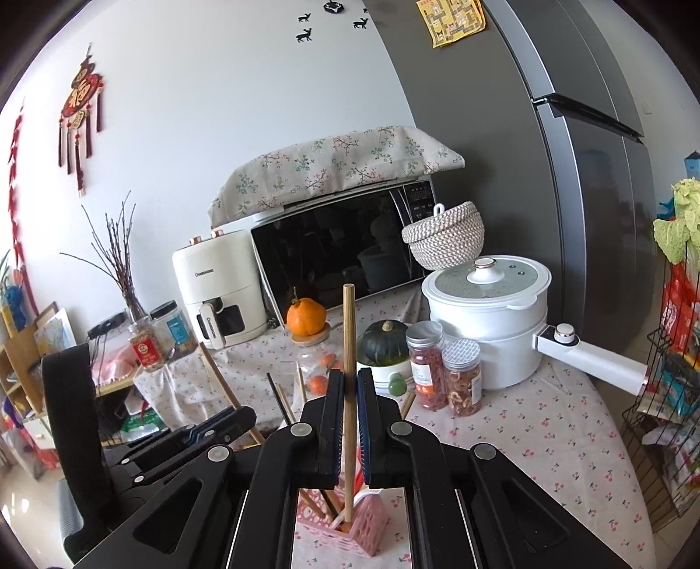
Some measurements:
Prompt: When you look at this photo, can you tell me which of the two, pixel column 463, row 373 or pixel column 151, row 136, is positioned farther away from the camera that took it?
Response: pixel column 151, row 136

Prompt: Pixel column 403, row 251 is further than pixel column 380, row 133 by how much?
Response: about 12.7 centimetres

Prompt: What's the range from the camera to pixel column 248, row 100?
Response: about 68.0 centimetres

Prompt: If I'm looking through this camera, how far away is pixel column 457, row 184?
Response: about 74.8 centimetres

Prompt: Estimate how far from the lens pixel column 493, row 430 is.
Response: about 34.2 centimetres

